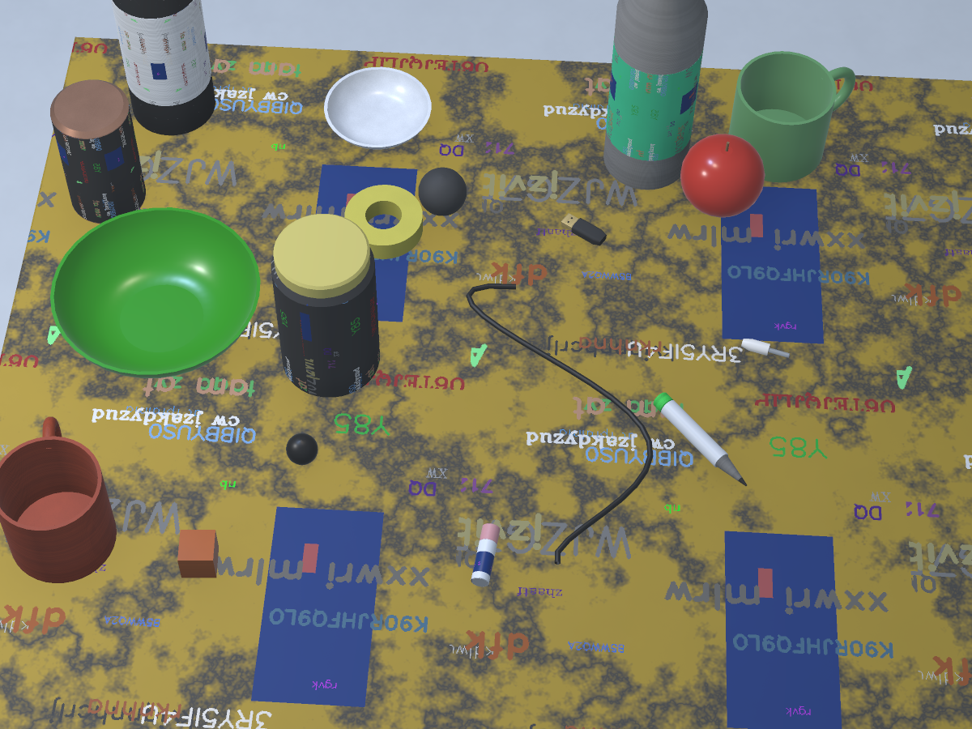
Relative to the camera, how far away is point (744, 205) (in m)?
1.776

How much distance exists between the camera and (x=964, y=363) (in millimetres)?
1723

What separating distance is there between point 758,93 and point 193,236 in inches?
20.75

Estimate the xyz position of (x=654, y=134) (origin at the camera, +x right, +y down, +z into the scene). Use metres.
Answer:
(0.145, -0.199, 1.764)

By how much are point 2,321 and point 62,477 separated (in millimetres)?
1041

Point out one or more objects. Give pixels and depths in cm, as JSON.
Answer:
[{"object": "jar", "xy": [326, 304], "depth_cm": 158.5}]

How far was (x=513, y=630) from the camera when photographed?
157.5 cm

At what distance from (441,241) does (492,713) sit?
0.452 meters

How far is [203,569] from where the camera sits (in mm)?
1586

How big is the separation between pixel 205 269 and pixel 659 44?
0.433 metres

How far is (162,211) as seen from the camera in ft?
5.739

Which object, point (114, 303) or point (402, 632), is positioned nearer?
point (402, 632)

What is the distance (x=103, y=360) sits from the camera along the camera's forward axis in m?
1.690

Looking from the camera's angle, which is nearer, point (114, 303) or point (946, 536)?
point (946, 536)

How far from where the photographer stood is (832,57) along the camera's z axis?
2886 millimetres

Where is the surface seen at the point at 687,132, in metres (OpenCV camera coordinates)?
(0.176, -0.203, 1.788)

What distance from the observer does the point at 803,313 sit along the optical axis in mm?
1751

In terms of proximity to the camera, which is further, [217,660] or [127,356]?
[127,356]
